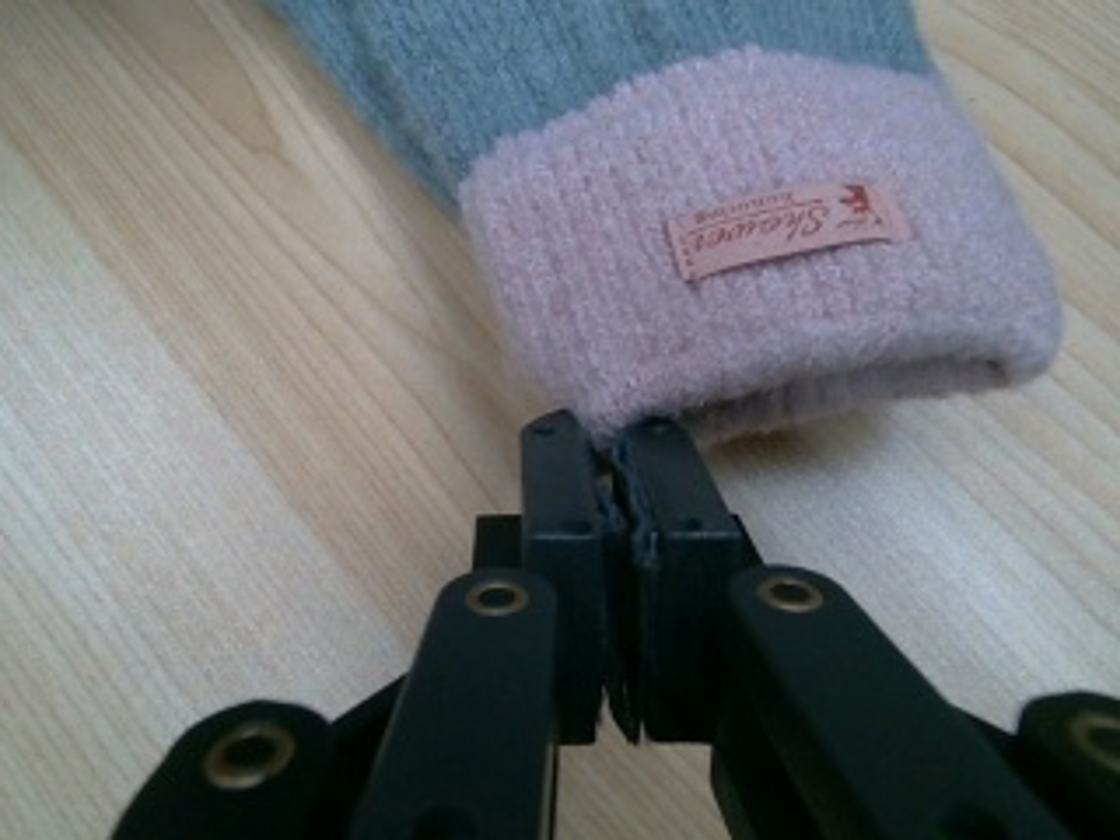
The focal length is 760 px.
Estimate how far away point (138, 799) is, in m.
0.051
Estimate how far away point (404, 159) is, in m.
0.146
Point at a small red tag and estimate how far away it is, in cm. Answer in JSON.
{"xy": [796, 218], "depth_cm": 10.5}
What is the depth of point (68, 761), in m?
0.117
